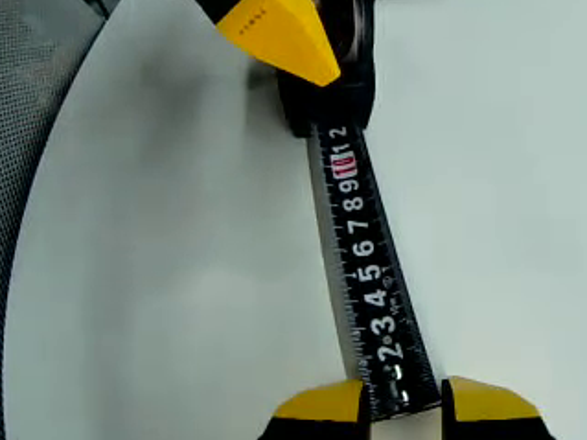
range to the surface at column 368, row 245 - 0.140 m
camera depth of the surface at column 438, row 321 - 0.134 m
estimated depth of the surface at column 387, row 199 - 0.163 m
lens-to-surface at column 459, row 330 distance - 0.131 m
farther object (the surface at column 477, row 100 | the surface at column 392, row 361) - the surface at column 477, row 100
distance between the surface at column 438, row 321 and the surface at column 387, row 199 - 0.057 m
